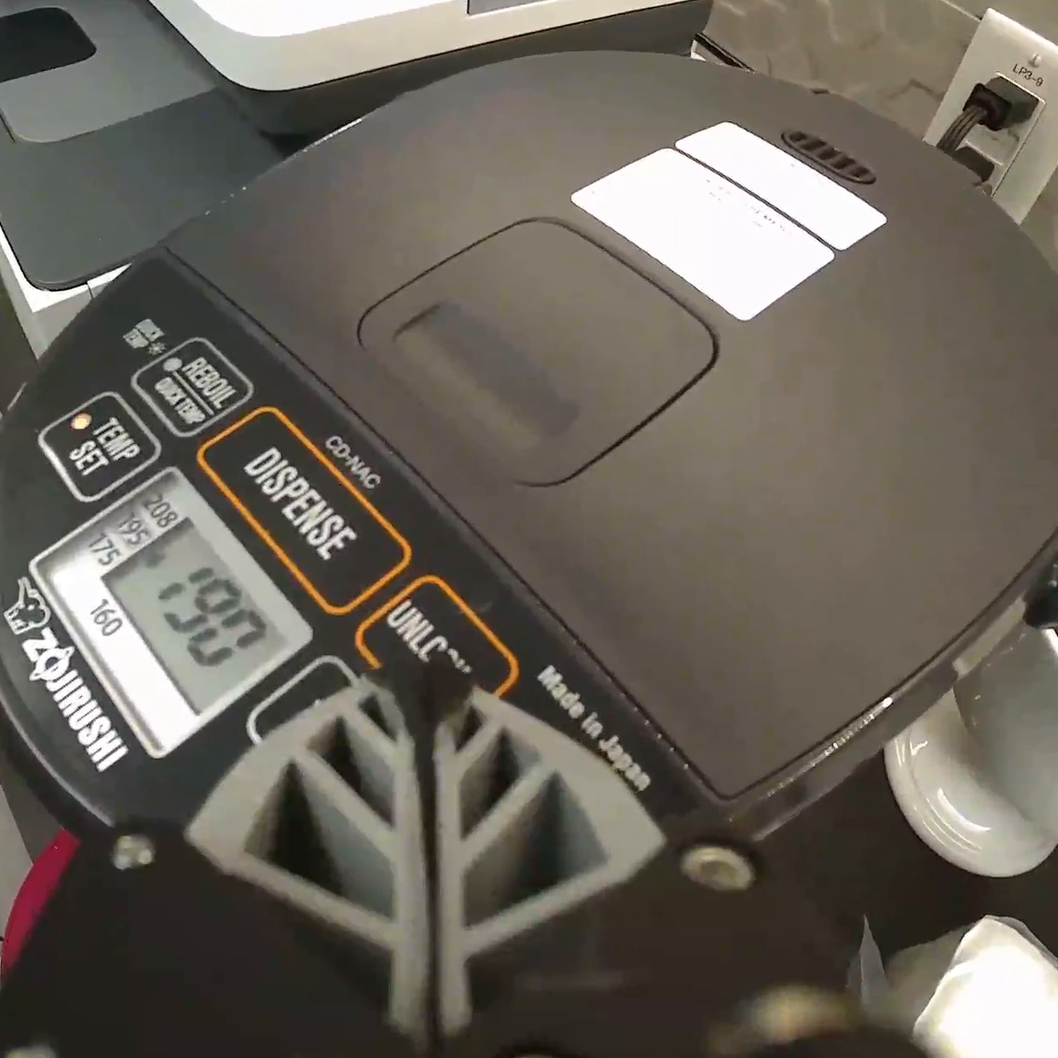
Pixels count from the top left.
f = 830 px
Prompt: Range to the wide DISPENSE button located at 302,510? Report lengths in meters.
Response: The camera is 0.146 m from the wide DISPENSE button located at 302,510.

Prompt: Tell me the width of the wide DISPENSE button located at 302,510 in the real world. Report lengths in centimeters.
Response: 1.9 cm

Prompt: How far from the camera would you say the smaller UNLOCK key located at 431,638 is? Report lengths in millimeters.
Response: About 134 mm.

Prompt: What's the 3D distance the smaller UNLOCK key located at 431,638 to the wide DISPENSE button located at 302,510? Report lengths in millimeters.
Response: roughly 33 mm

